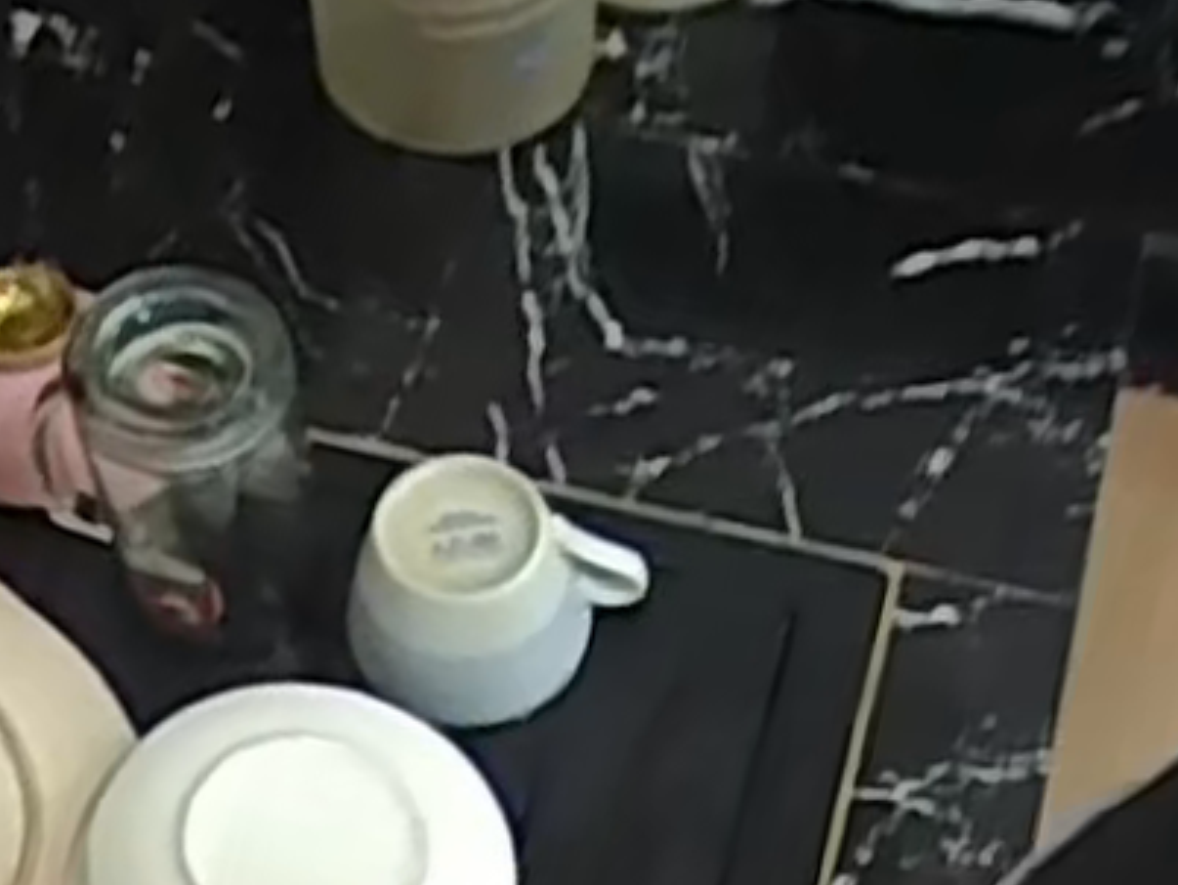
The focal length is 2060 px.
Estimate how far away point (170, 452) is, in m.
0.677
